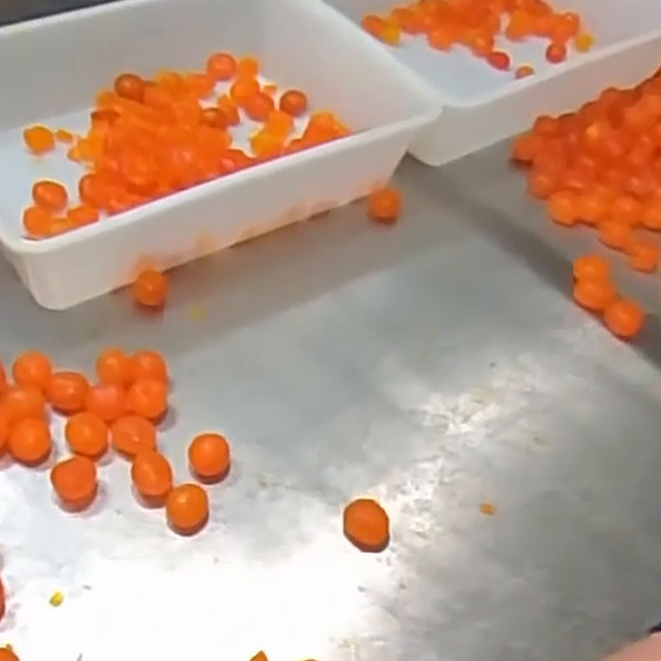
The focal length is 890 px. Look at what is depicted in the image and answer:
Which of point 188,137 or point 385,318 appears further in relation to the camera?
point 188,137

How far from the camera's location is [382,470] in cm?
64.7

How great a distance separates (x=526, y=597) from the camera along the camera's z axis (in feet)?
1.95

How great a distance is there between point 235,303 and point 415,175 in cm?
25.3

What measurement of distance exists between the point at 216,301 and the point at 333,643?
0.30m

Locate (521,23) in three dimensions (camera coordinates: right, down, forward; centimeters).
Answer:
(22.9, -37.6, 112.3)

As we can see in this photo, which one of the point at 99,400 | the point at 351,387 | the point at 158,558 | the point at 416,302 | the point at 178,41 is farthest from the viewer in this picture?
the point at 178,41

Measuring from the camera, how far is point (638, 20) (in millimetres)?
1101

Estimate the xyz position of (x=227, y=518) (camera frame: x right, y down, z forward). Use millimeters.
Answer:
(-72, 128, 599)

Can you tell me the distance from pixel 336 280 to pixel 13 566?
362 millimetres

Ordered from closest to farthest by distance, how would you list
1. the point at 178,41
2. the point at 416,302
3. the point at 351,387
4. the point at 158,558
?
1. the point at 158,558
2. the point at 351,387
3. the point at 416,302
4. the point at 178,41

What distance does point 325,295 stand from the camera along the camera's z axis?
754 mm

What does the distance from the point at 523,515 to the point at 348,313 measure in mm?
216

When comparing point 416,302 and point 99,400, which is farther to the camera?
point 416,302

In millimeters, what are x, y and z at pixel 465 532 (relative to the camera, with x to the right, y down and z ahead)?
(90, 139, 623)

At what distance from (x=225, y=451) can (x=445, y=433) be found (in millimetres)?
172

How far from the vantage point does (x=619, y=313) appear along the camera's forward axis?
0.78 m

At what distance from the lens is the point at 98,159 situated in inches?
31.84

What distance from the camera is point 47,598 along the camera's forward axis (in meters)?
0.53

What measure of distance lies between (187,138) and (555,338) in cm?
38.1

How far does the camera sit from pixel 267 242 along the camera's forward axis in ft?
2.61

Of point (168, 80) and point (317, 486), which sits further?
point (168, 80)

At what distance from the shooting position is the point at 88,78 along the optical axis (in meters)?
0.87
